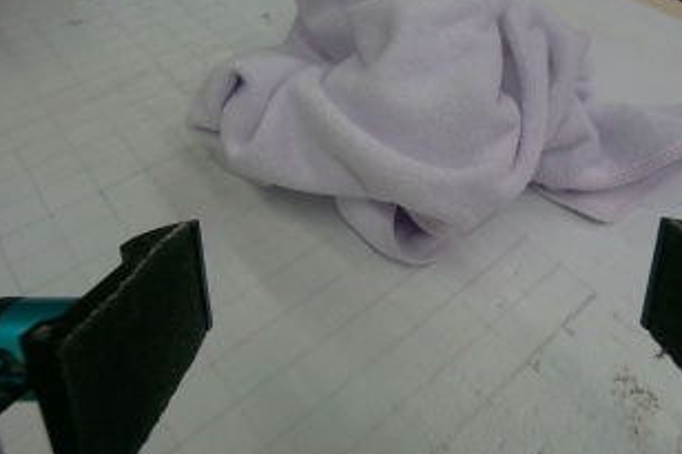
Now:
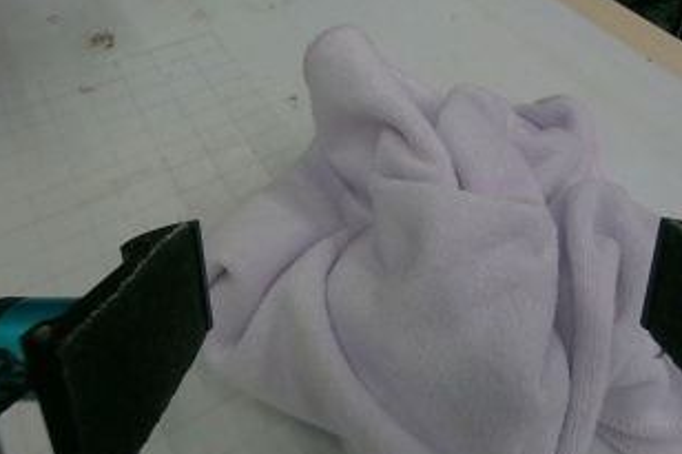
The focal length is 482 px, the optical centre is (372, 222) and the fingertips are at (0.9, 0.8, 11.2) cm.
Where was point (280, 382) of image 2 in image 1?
[290, 158]
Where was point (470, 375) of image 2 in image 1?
[445, 100]
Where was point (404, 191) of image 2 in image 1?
[375, 2]
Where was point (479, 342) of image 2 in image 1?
[448, 83]
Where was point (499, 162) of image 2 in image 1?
out of view
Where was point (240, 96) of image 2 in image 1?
[218, 17]
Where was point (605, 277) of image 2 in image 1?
[537, 48]
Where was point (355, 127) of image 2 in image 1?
out of view
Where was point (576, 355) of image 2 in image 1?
[522, 96]
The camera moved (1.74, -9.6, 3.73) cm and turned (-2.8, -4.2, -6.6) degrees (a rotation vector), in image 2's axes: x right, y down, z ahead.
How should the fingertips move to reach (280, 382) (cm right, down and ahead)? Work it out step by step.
Match in image 1: (290, 158)
Lens distortion: small
With the camera's turn undone = (290, 158) rotated by (2.8, 4.2, 6.6) degrees = (335, 128)
Disparity in y = 128 - 382 = -254 px
Pixels from centre = 128 - 222 = -94 px
Depth = (focal length · move down - pixels from centre · move ahead) / disparity = (482 · (-9.6) - (-94) · 3.73) / (-254) = (-4627.2 - (-350.62)) / (-254) = -4276.58 / (-254) = 16.8 cm
Right of the camera = (x - centre x) · depth / focal length = (280 - 372) · 16.8 / 482 = -3.2 cm
Down from the camera = (y - centre y) · depth / focal length = (382 - 222) · 16.8 / 482 = 5.6 cm
From the fingertips = (right, down, depth) - fingertips = (-3.2, 5.6, 16.8) - (0.9, 0.8, 11.2) = (-4.1, 4.8, 5.6) cm
Between the fingers? no
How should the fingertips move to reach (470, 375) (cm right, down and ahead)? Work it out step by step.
Match in image 1: (445, 100)
Lens distortion: small
With the camera's turn undone = (445, 100) rotated by (2.8, 4.2, 6.6) degrees = (498, 84)
Disparity in y = 84 - 375 = -291 px
Pixels from centre = 84 - 222 = -138 px
Depth = (focal length · move down - pixels from centre · move ahead) / disparity = (482 · (-9.6) - (-138) · 3.73) / (-291) = (-4627.2 - (-514.74)) / (-291) = -4112.46 / (-291) = 14.1 cm
Right of the camera = (x - centre x) · depth / focal length = (470 - 372) · 14.1 / 482 = 2.9 cm
Down from the camera = (y - centre y) · depth / focal length = (375 - 222) · 14.1 / 482 = 4.5 cm
From the fingertips = (right, down, depth) - fingertips = (2.9, 4.5, 14.1) - (0.9, 0.8, 11.2) = (2.0, 3.7, 2.9) cm
Between the fingers? no
